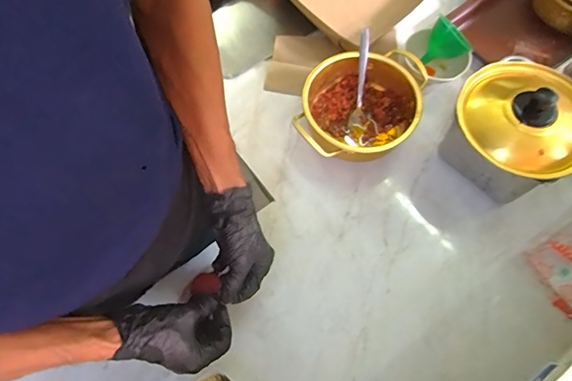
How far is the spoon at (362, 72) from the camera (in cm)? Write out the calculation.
Edges: (362, 30), (356, 127)
Real size across the view ≈ 15.4 cm
Size in pixels = √((362 - 356)² + (127 - 30)²) = 97 px
Focal length ≈ 420 px
Depth = focal length × real size / size in pixels = 420 × 15.4 / 97 = 66.7 cm
